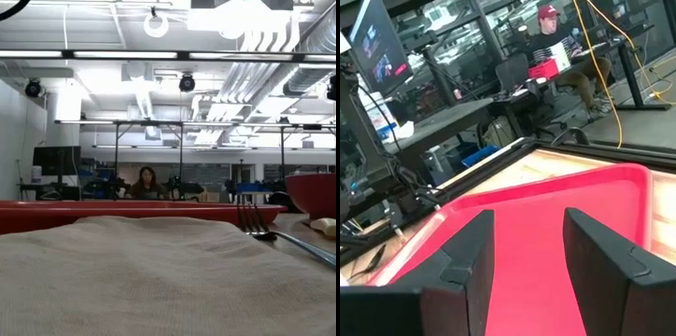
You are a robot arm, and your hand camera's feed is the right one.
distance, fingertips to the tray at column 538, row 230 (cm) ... 37.4
